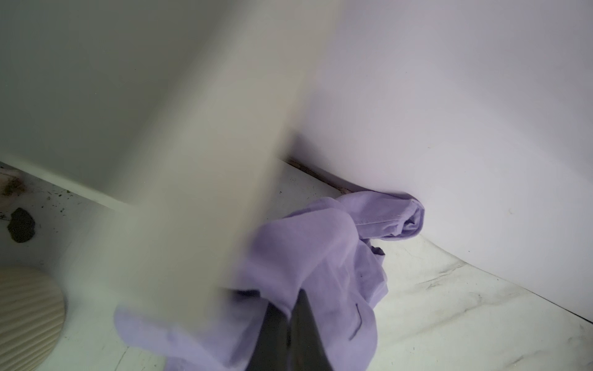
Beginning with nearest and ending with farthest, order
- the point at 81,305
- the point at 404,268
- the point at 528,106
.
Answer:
the point at 528,106 → the point at 81,305 → the point at 404,268

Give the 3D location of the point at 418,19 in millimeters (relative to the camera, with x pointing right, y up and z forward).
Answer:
(72, 86, 117)

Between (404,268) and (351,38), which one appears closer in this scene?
(351,38)

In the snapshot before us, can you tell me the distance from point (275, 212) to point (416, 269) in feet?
0.769

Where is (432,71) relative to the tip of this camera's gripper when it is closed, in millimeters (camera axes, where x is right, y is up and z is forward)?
(92, 118, 41)

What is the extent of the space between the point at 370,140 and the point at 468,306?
1.069 ft

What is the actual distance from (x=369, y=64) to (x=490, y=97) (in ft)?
0.264

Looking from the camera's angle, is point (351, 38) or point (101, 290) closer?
point (351, 38)

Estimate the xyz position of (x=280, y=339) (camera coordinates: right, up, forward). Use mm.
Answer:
(-4, -47, 66)

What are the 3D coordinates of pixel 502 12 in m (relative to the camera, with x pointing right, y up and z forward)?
(0.104, 0.079, 0.103)

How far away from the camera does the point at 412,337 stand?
0.291 meters

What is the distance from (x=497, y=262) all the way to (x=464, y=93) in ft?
1.042

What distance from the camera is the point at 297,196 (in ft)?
0.966

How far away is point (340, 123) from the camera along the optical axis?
20.7 centimetres

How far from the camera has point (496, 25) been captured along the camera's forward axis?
0.352 ft

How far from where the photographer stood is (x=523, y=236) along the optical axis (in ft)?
0.792

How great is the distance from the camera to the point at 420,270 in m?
0.322

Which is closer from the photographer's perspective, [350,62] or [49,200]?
[350,62]

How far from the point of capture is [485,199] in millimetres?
213

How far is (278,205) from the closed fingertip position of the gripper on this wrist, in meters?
0.190

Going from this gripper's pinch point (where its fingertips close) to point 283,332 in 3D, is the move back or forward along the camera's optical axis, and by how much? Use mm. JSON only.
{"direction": "back", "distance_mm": 26}

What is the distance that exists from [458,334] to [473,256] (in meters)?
0.113

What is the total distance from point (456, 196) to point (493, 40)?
6.24 inches

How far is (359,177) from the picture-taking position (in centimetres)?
27.0

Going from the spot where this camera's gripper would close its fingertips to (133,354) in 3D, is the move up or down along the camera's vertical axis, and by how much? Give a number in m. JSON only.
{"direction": "down", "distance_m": 0.107}

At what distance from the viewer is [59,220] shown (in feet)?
0.701

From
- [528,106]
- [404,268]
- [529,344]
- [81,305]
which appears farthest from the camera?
[529,344]
